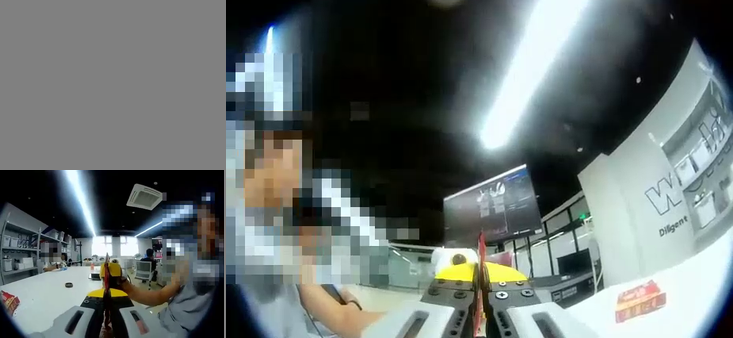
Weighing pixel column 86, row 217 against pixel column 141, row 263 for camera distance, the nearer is pixel column 141, row 263.
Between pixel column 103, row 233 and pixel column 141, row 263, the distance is 3.9m.
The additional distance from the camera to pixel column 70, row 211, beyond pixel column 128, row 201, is 0.5m.
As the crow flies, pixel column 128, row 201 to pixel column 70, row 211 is 2.1m.
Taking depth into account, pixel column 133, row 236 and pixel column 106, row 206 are 4.0m apart.
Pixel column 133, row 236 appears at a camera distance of 5.6m.
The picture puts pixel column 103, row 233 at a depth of 5.2m.
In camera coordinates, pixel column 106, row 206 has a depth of 2.2m.
